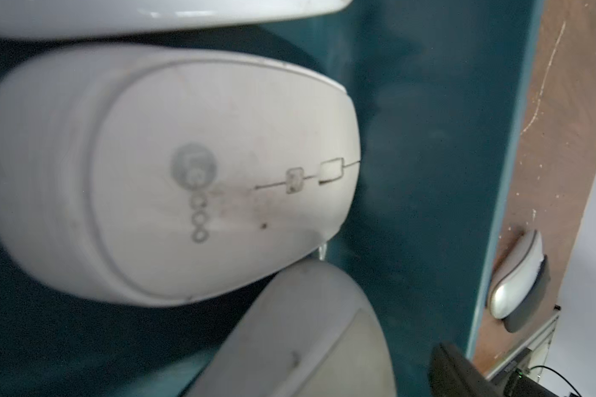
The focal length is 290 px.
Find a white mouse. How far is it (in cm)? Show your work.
Pixel: (167, 168)
Endpoints: (157, 305), (176, 49)
Apparent size = sqrt((176 - 157)^2 + (305 - 49)^2) = 257 px
Real size ≈ 4.9 cm
Depth = focal length * real size / apparent size = 290 * 4.9 / 257 = 5.5 cm
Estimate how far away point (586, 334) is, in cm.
59.3
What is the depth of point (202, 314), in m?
0.096
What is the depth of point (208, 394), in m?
0.063
